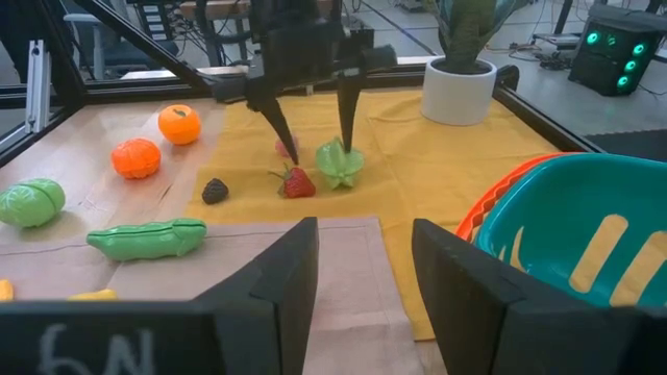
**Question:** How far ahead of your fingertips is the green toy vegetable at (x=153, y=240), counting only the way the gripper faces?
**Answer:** That'd be 6.0 inches.

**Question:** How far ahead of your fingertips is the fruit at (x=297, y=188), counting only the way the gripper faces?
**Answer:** That'd be 9.2 inches.

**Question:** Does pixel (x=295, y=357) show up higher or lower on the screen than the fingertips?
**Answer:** In the photo, pixel (x=295, y=357) appears lower than the fingertips.

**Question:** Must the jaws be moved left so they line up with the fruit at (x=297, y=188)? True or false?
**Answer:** True

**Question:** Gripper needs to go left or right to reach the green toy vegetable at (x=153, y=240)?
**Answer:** It's left for the green toy vegetable at (x=153, y=240).

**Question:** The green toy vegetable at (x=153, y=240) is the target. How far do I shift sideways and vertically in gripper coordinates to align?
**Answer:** You'd move 6.3 inches left and 3.3 inches down.

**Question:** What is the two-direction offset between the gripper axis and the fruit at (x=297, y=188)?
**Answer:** Move 1.8 inches left and 2.7 inches down.

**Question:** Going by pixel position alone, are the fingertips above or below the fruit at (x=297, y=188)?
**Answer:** In the photo, the fingertips are below the fruit at (x=297, y=188).

